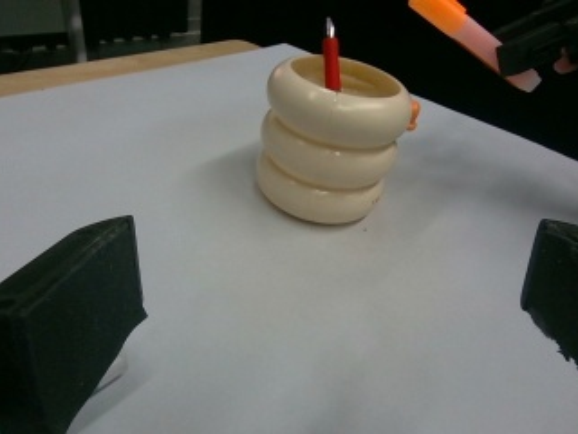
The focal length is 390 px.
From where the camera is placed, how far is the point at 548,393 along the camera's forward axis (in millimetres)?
216

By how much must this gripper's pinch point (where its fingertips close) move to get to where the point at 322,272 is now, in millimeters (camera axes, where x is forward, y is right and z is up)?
(146, 11, -29)

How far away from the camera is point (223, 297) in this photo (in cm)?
22.9

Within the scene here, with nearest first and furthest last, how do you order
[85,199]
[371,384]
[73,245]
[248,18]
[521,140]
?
[73,245] → [371,384] → [85,199] → [521,140] → [248,18]

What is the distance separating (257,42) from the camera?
4.644 feet

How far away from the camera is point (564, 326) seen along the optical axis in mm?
74

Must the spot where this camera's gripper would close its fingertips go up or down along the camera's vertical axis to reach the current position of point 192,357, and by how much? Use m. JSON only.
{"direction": "down", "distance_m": 0.063}

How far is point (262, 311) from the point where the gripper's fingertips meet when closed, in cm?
12.5

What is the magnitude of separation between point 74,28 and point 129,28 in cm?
76.4

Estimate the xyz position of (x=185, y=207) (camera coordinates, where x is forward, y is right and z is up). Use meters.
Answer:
(0.286, -0.075, 0.007)

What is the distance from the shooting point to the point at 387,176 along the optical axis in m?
0.375

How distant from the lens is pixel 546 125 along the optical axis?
73.1cm

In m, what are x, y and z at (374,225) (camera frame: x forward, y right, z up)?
(0.310, 0.068, -0.007)

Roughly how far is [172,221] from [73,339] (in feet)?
0.690

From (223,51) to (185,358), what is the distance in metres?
0.555

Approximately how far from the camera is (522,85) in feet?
0.958

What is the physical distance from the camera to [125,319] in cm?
8.1

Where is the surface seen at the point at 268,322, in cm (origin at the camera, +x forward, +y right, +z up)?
(22.1, -1.2, -5.9)

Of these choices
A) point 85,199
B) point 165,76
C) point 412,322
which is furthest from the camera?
point 165,76

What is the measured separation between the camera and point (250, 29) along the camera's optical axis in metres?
1.428

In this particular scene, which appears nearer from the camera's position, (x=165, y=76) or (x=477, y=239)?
(x=477, y=239)

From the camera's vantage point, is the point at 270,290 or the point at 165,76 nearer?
the point at 270,290

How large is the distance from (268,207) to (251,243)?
44 mm

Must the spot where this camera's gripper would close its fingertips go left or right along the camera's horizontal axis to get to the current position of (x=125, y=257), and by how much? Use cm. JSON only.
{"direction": "left", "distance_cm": 4.5}

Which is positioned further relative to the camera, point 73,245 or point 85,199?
point 85,199

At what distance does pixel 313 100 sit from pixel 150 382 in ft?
0.585

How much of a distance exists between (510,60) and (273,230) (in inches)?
8.22
